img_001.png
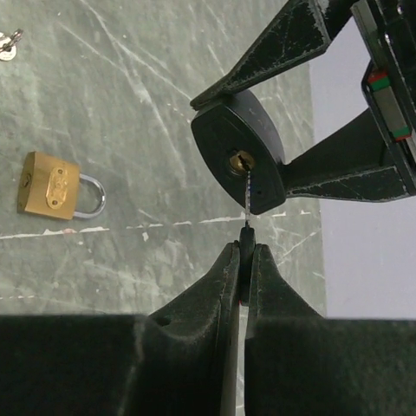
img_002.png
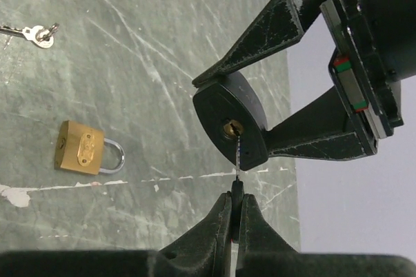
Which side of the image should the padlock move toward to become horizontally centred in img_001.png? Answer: right
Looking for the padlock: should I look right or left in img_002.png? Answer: left
